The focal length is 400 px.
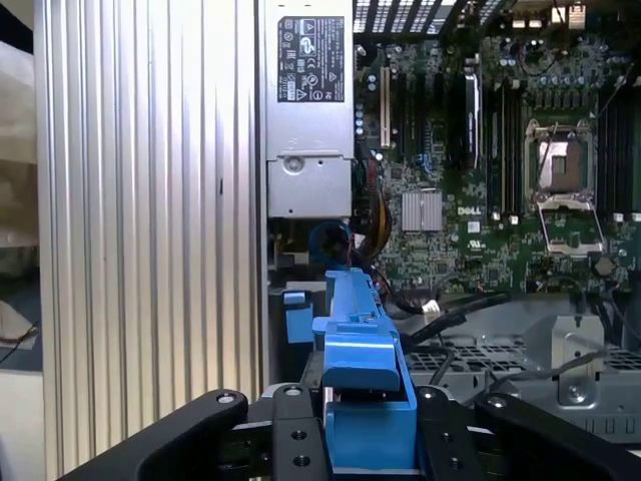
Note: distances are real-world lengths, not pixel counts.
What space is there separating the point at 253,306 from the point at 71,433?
0.889ft

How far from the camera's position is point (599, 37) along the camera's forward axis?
0.423 m

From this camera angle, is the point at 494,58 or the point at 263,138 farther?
the point at 494,58

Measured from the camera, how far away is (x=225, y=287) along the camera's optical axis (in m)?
0.468

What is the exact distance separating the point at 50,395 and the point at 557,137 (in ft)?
2.170

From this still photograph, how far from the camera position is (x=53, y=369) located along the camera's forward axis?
473 millimetres

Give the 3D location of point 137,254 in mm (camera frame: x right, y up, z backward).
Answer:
(-217, -11, -467)

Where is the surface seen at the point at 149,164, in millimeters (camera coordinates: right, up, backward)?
(-202, 94, -463)

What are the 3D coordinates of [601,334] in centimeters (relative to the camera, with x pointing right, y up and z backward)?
(25.9, -8.3, -36.2)

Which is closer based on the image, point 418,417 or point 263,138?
point 418,417

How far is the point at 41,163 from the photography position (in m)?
0.464

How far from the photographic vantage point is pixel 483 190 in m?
0.437

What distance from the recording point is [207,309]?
47.0 centimetres

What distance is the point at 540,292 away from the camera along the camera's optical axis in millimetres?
442

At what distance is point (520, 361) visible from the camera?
1.296 ft

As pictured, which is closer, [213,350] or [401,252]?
[401,252]

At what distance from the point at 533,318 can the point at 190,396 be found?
41.4cm

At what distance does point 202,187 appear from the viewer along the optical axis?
464mm

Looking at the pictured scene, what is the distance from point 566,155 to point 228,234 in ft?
1.279

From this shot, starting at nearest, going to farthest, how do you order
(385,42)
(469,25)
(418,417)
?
(418,417) → (469,25) → (385,42)

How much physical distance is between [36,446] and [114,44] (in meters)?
0.570

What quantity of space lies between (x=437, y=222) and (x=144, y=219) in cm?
33.6

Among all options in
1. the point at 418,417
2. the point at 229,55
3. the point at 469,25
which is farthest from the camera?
the point at 229,55
